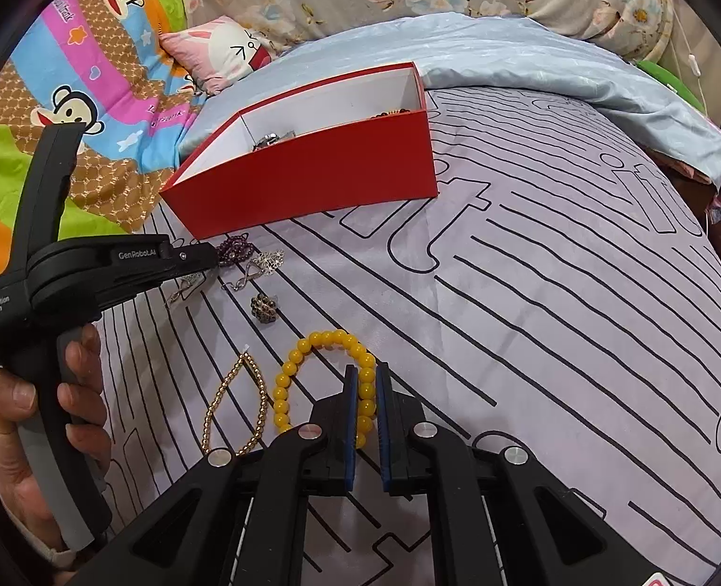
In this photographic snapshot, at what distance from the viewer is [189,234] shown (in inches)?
10.66

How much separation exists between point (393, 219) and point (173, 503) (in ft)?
0.63

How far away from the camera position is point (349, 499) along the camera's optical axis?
106 millimetres

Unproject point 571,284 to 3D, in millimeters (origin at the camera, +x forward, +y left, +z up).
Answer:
(131, -116, 6)

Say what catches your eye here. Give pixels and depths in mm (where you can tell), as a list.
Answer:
- small brown ornament (263, 309): 171 mm
- gold bead chain (234, 405)
- yellow bead bracelet (319, 349)
- striped sheet (555, 316): 125 mm

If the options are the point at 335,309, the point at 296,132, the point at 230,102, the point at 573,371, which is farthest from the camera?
the point at 230,102

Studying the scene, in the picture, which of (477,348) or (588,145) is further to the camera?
(588,145)

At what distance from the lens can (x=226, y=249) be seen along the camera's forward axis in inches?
8.93

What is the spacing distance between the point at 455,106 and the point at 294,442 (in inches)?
14.19

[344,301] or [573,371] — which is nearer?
[573,371]

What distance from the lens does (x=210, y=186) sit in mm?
199

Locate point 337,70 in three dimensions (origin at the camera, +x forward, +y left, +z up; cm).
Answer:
(40.7, 4.2, 39.4)

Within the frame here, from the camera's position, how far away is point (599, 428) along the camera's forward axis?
0.09 m

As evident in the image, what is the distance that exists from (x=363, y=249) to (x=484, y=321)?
8.9 cm

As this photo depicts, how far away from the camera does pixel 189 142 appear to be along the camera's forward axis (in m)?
0.42

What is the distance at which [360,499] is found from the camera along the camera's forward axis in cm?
10.5

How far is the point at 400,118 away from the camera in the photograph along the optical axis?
0.15 meters

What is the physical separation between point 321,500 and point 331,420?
0.214ft
